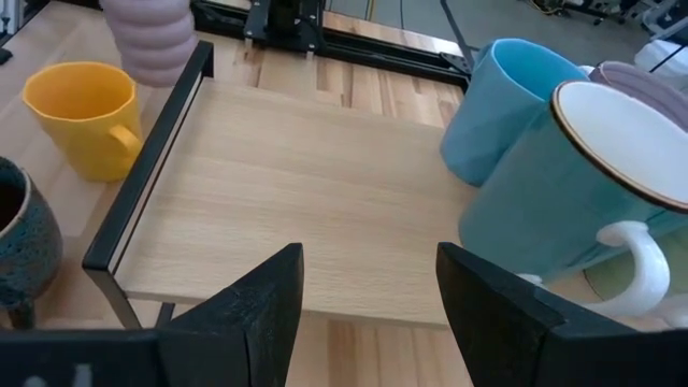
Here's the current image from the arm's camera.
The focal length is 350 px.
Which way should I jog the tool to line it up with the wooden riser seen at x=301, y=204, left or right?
left
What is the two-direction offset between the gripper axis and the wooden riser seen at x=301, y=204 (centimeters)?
left 3.9 centimeters; down 3.9 centimeters
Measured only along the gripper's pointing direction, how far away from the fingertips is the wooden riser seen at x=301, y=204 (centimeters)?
13.8 centimeters
